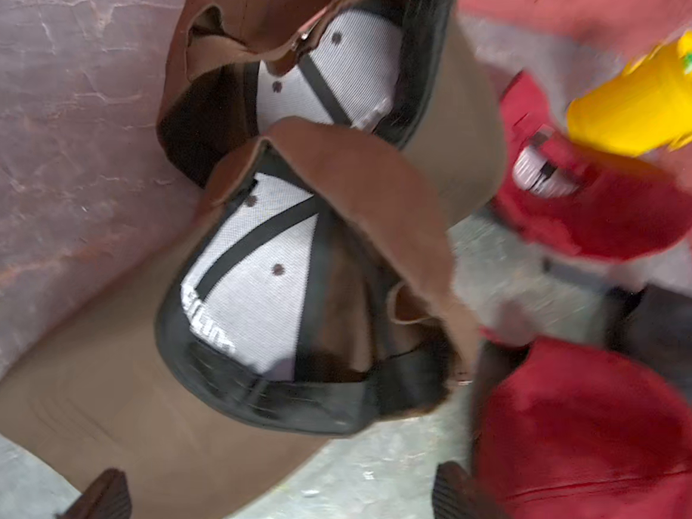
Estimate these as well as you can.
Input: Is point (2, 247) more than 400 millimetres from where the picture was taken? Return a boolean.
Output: false
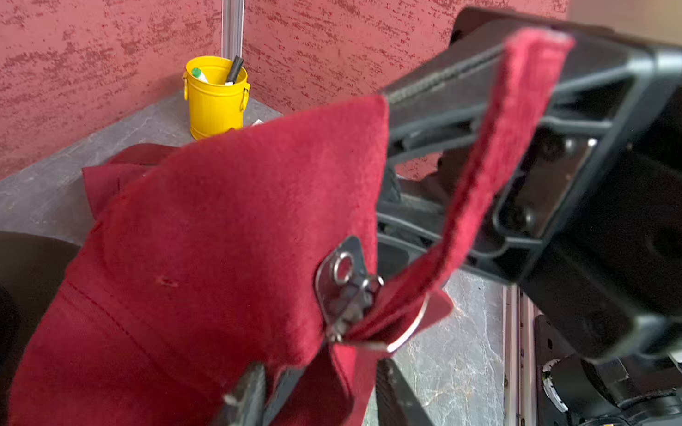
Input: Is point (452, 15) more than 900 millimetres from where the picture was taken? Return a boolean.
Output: false
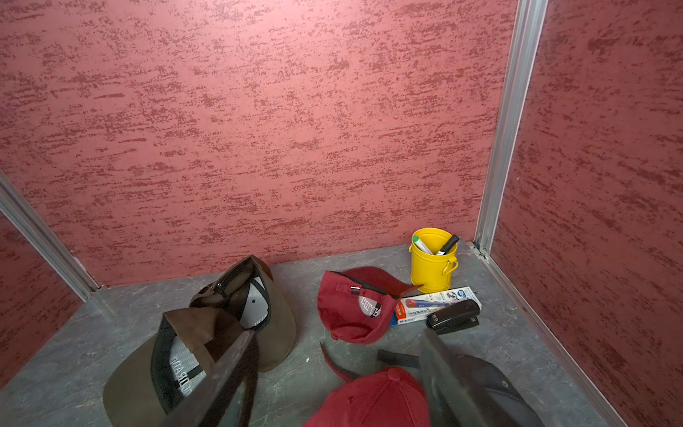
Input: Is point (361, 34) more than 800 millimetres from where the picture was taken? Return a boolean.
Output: false
